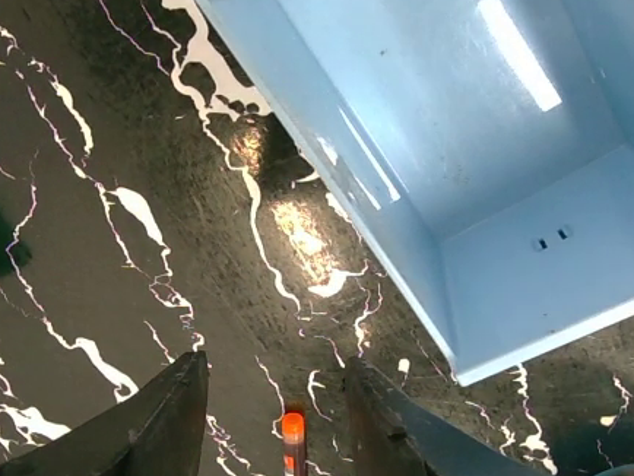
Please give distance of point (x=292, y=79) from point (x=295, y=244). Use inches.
Best guess: 3.0 inches.
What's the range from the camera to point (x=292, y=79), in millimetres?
Point (x=292, y=79) sits about 154 millimetres away.
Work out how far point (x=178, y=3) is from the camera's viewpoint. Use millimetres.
Its depth is about 186 millimetres.
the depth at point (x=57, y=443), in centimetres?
Roughly 8.1 centimetres.
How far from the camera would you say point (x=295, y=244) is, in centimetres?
Maybe 21.6 centimetres.
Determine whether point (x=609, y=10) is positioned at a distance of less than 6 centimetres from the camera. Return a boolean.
False
